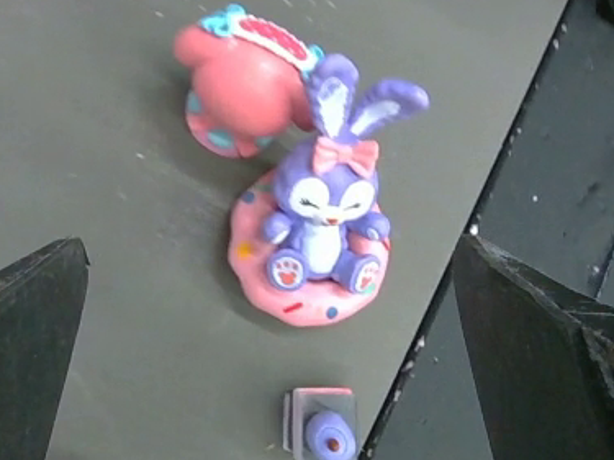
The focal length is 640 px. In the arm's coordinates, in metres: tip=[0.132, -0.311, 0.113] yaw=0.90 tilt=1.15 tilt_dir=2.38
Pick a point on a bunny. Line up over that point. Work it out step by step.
Bunny: pixel (325, 184)
Going straight down, the gripper lands at: (215, 292)
Error right in the picture ≈ 0.030 m
Error up in the picture ≈ 0.031 m
Picture right, in the arm's axes = (cos(yaw), sin(yaw)) = (cos(0.90), sin(0.90)) = (0.622, 0.783)
Picture up, in the arm's axes = (-sin(yaw), cos(yaw)) = (-0.783, 0.622)
Move = error right × picture right + error up × picture up = 0.030 × (0.622, 0.783) + 0.031 × (-0.783, 0.622) = (-0.006, 0.043) m
Target = tip + move = (0.132, -0.311) + (-0.006, 0.043) = (0.126, -0.268) m
Distance to move = √((-0.006)² + 0.043²) = 0.043 m
Already lined up (within 0.02 m)? 0.043 ≥ 0.02, so no
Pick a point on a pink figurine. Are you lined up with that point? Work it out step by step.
Pink figurine: pixel (248, 64)
Going straight down, the gripper lands at: (215, 292)
Error right in the picture ≈ 0.002 m
Error up in the picture ≈ 0.069 m
Picture right, in the arm's axes = (cos(yaw), sin(yaw)) = (cos(0.90), sin(0.90)) = (0.622, 0.783)
Picture up, in the arm's axes = (-sin(yaw), cos(yaw)) = (-0.783, 0.622)
Move = error right × picture right + error up × picture up = 0.002 × (0.622, 0.783) + 0.069 × (-0.783, 0.622) = (-0.053, 0.044) m
Target = tip + move = (0.132, -0.311) + (-0.053, 0.044) = (0.079, -0.267) m
Distance to move = √((-0.053)² + 0.044²) = 0.069 m
Lined up (within 0.02 m)? 0.069 ≥ 0.02, so no
